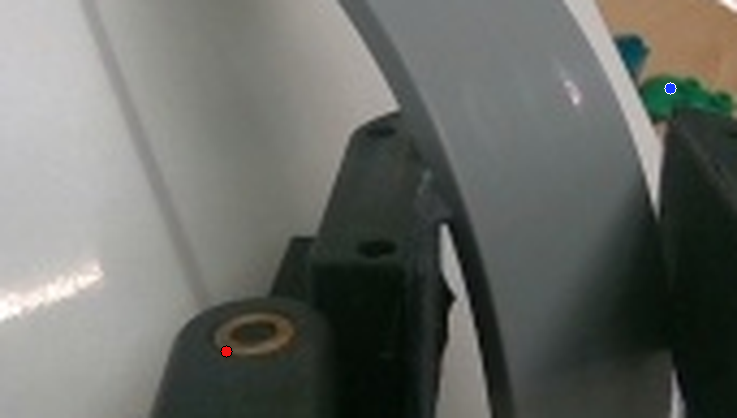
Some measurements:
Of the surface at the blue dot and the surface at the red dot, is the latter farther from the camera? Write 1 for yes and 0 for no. 0
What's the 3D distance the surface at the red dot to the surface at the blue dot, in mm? 395
